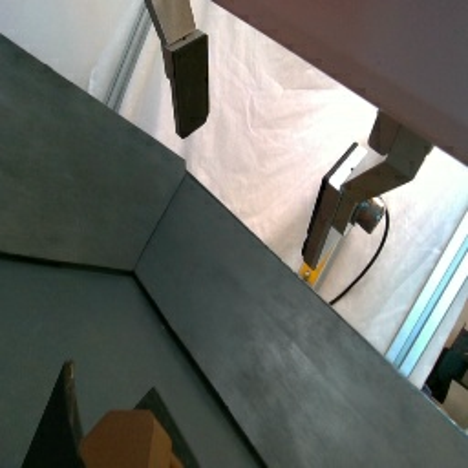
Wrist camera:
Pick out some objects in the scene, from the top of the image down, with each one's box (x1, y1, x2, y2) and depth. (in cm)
- black plastic part: [165, 31, 210, 137]; 12.7 cm
- black plastic part: [302, 143, 358, 267]; 12.0 cm
- black plastic part: [22, 362, 84, 468]; 17.7 cm
- brown wooden block: [80, 410, 172, 468]; 15.4 cm

